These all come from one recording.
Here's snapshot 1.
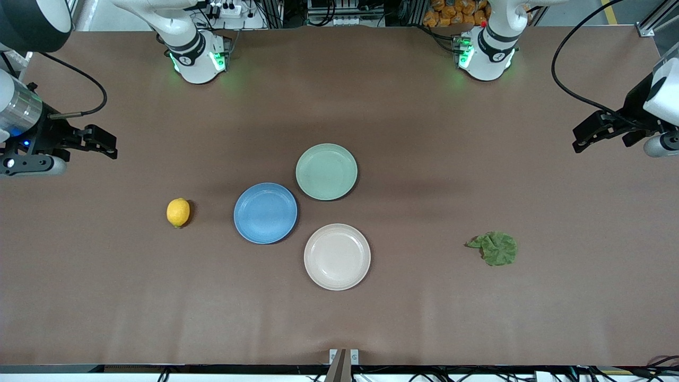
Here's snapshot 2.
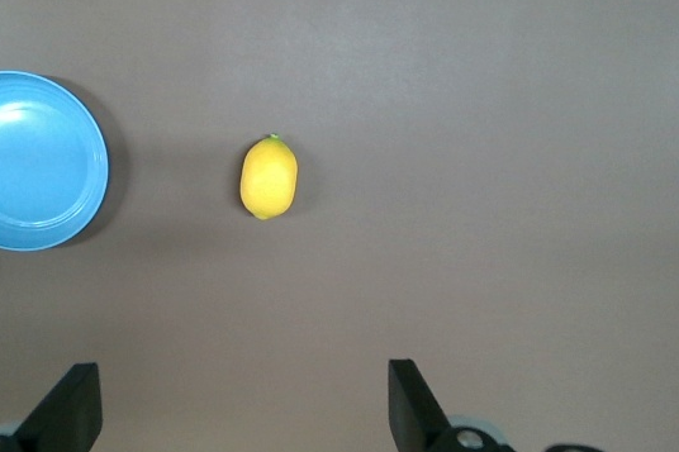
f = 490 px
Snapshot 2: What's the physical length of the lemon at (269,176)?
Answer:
8.8 centimeters
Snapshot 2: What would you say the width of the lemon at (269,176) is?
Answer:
6.0 centimeters
